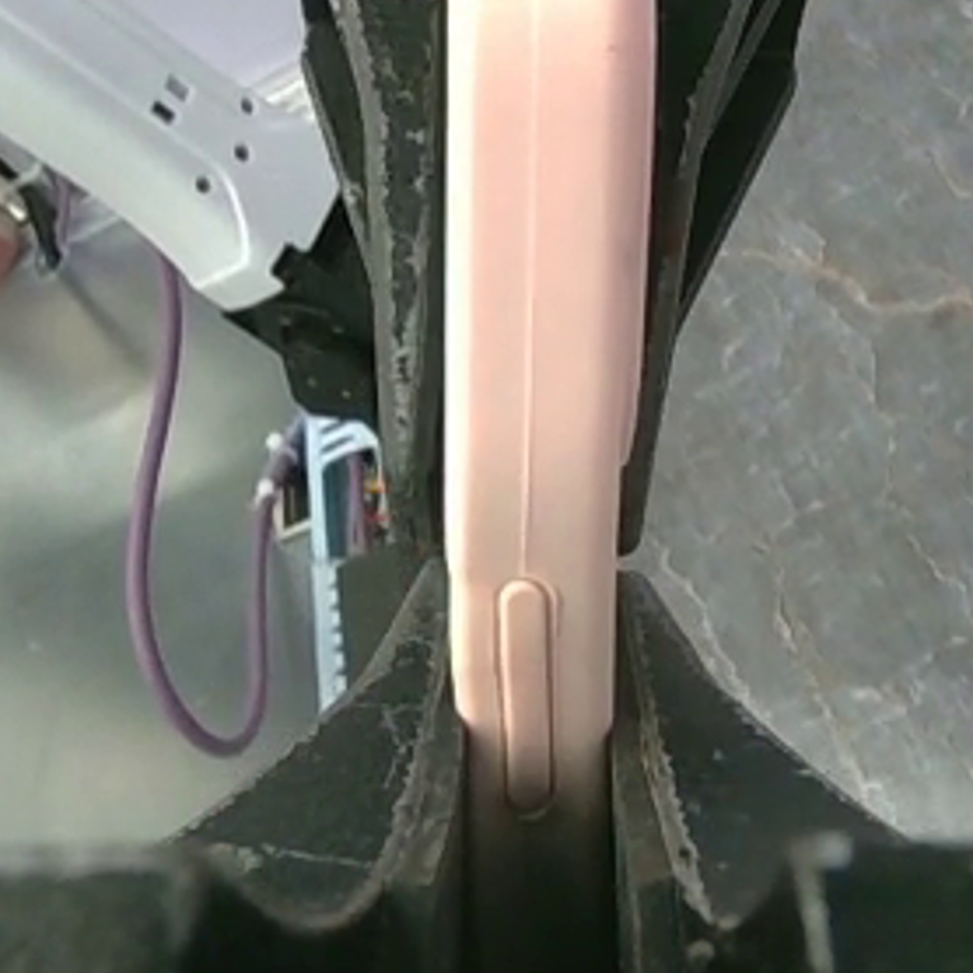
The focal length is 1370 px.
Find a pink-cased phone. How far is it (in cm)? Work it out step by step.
Pixel: (547, 183)
Edge pixels: (446, 334), (638, 334)
Size in the image = 638 - 446 = 192 px
Real size: about 1.3 cm
Depth = focal length * real size / size in the image = 1370 * 1.3 / 192 = 9.3 cm
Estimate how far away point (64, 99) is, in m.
0.437
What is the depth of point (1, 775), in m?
0.629
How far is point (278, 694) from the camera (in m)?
0.585
